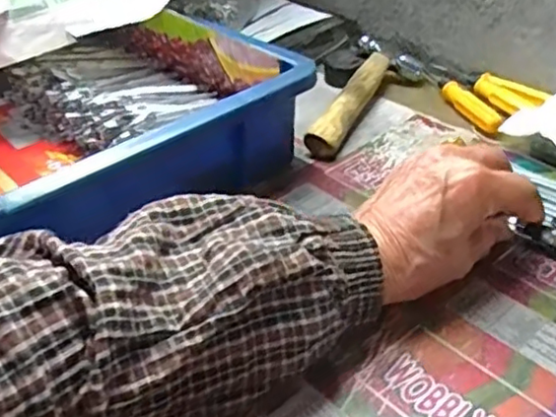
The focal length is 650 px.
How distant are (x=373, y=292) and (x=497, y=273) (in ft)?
0.313

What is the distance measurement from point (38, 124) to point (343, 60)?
0.255 metres

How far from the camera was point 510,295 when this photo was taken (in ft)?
1.148

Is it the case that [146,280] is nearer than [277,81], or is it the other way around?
[146,280]

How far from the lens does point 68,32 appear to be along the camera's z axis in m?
0.483

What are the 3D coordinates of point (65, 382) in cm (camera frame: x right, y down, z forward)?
(-7.5, 6.2, 23.9)

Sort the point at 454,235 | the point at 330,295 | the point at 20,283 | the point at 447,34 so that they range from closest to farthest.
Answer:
the point at 20,283
the point at 330,295
the point at 454,235
the point at 447,34

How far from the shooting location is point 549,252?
14.57 inches

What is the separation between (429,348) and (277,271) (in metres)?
0.100

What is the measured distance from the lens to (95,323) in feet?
0.788

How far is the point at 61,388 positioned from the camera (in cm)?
23.8

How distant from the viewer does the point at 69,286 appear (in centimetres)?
24.5

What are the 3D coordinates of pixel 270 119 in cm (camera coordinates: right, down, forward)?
(-0.5, -6.0, 43.7)

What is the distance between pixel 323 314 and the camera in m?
0.286

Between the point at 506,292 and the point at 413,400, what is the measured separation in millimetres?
91

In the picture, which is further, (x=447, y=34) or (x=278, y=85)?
(x=447, y=34)

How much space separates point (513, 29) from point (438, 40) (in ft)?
0.244

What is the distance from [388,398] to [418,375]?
0.066 feet

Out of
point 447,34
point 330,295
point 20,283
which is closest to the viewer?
point 20,283

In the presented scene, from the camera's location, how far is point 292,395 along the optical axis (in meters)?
0.307

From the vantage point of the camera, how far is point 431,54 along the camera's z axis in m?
0.574

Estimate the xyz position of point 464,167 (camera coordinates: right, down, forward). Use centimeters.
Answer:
(9.4, -2.1, 32.2)

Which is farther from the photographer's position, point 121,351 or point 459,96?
point 459,96
